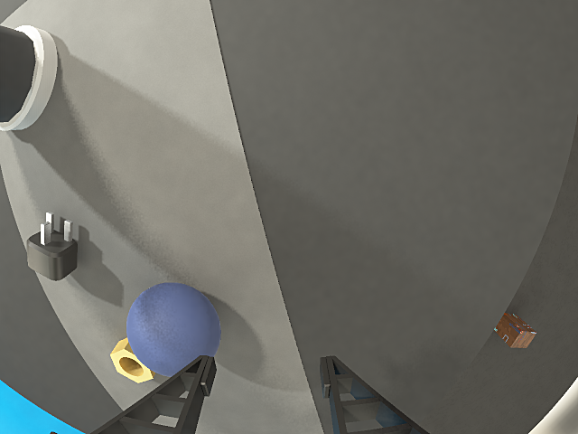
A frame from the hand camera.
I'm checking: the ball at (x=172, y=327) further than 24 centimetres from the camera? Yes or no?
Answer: no
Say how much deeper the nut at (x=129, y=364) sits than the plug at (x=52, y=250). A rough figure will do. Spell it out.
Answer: five centimetres
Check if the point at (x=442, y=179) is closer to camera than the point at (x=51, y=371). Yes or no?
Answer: yes
